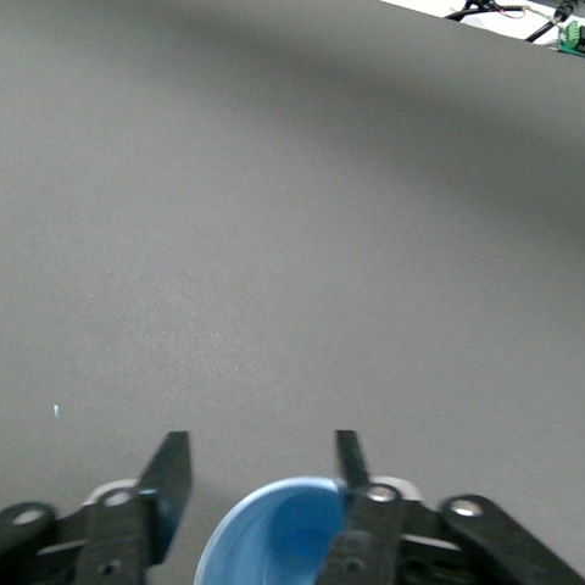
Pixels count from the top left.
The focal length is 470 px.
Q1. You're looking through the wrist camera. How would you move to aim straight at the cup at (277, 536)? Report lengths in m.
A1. 0.004 m to the right / 0.040 m down

